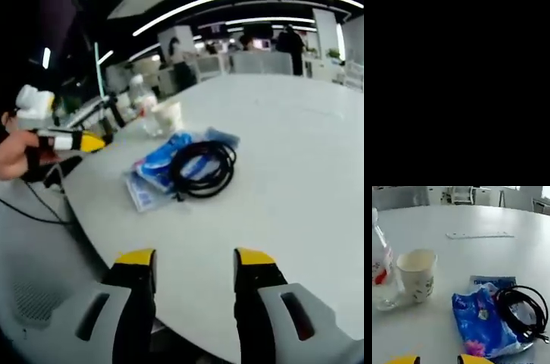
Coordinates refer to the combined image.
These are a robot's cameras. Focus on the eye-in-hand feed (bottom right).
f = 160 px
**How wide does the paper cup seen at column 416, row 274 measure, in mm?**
53

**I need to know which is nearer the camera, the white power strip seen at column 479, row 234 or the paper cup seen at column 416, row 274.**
paper cup

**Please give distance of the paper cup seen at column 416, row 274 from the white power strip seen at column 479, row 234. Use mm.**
414

